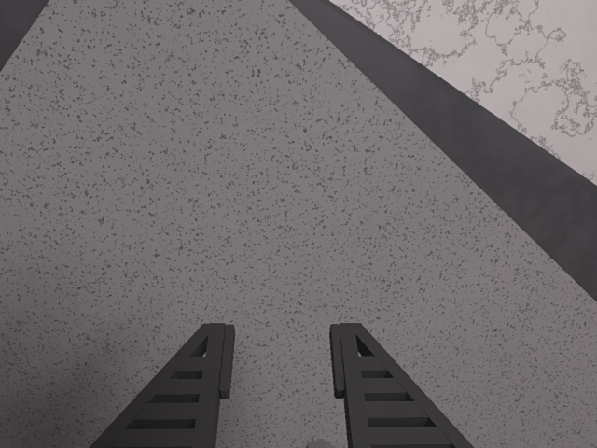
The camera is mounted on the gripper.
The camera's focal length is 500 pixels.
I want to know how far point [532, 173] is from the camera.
Approx. 196 mm
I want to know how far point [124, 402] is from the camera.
Approx. 215 mm
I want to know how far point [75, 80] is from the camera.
Approx. 164 mm
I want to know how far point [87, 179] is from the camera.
Approx. 177 mm
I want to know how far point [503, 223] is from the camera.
Approx. 203 mm
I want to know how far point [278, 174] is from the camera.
Approx. 184 mm
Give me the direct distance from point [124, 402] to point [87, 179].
Approx. 99 mm
